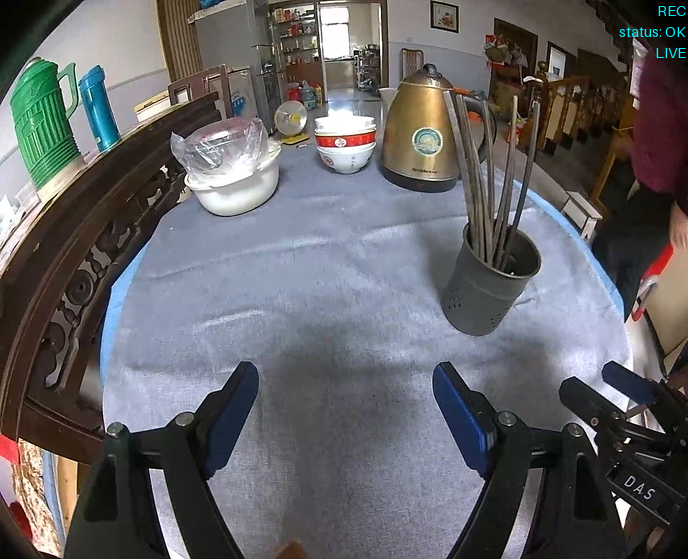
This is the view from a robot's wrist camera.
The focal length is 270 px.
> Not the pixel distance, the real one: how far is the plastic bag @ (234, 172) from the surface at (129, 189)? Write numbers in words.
Twenty-five centimetres
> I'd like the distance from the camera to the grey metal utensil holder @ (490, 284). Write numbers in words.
Twenty centimetres
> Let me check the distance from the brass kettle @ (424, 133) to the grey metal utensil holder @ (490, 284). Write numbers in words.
Thirty centimetres
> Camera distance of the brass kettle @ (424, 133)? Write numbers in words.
Thirty-five centimetres
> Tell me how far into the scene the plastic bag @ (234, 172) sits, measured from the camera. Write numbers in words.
Thirty-five centimetres
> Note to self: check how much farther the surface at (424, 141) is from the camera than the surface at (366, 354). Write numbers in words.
Ten centimetres
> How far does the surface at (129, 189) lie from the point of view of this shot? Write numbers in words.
Thirty-six centimetres
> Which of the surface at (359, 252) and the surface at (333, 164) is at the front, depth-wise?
The surface at (359, 252)
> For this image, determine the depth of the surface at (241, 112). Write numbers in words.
One hundred sixty centimetres
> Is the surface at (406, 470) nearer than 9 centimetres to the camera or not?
No
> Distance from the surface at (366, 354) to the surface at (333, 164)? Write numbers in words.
Thirty-seven centimetres
